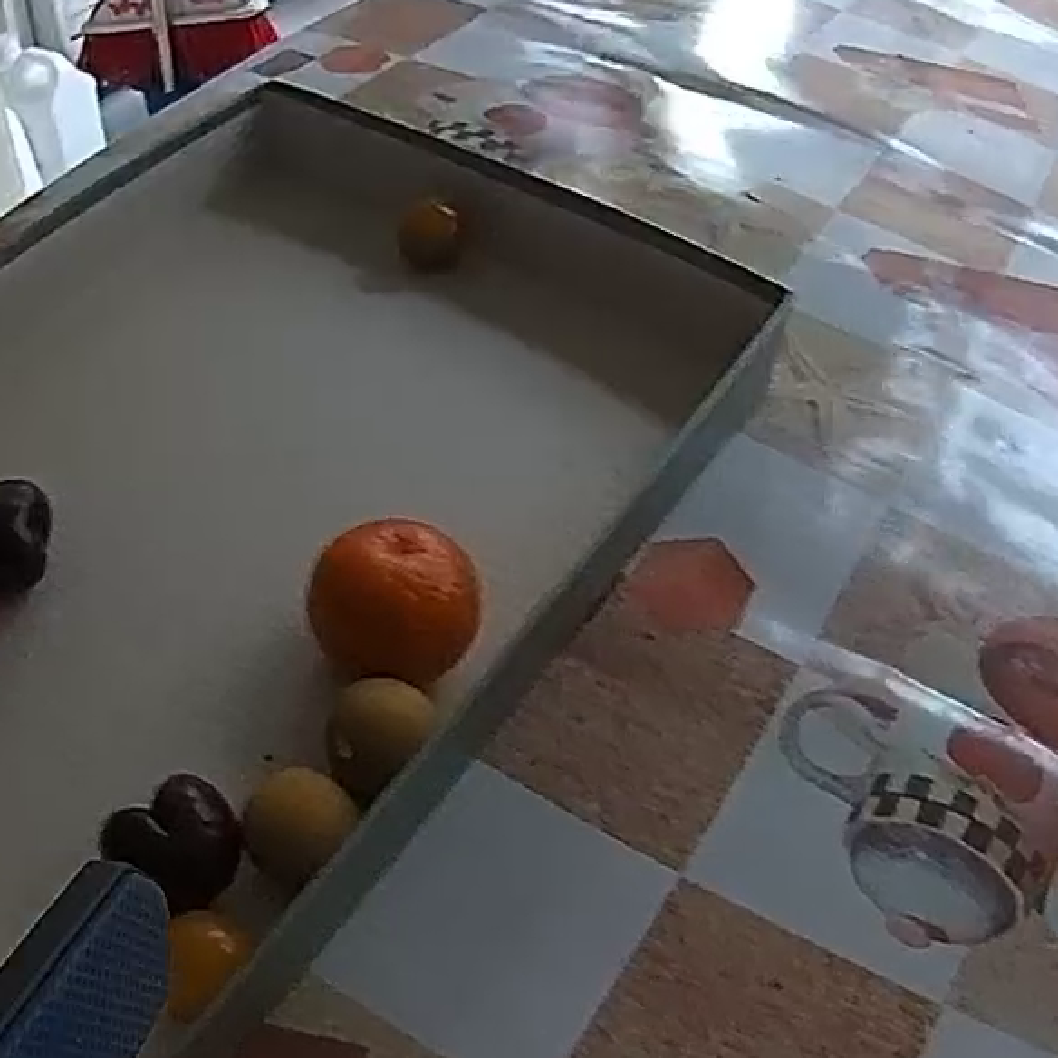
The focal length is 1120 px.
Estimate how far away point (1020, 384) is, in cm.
34.8
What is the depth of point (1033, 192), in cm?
42.6
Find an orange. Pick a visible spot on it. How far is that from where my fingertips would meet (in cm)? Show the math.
Where the fingertips would meet: at (640, 862), depth: about 12.9 cm
Orange: at (394, 596), depth: about 23.2 cm
Ahead = object depth - fingertip depth = 23.2 - 12.9 = 10.3 cm
Right of the fingertips: about -5.1 cm
Down from the fingertips: about -2.8 cm
Distance = sqrt(ahead^2 + right^2 + down^2) = sqrt(10.3^2 + (-5.1)^2 + (-2.8)^2) = 11.8 cm
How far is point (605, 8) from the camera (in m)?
0.486
